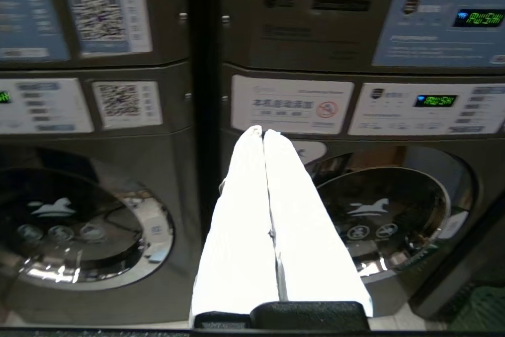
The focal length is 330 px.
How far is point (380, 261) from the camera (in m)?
0.935
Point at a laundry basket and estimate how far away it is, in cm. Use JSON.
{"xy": [495, 309], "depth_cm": 106.6}
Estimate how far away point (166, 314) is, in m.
1.147
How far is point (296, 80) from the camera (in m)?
0.522
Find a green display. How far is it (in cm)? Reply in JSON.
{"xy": [435, 100], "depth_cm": 55.0}
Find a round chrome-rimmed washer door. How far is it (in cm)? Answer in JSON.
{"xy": [382, 218], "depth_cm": 80.4}
